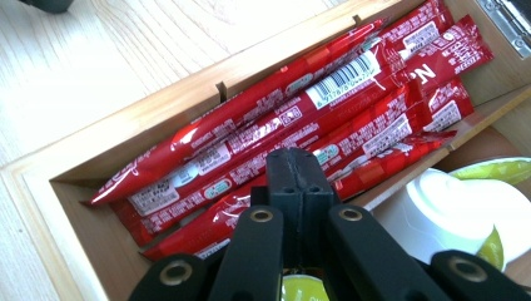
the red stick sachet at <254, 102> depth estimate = 10.9 cm
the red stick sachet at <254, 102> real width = 1.1 cm
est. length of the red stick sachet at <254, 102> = 14.5 cm
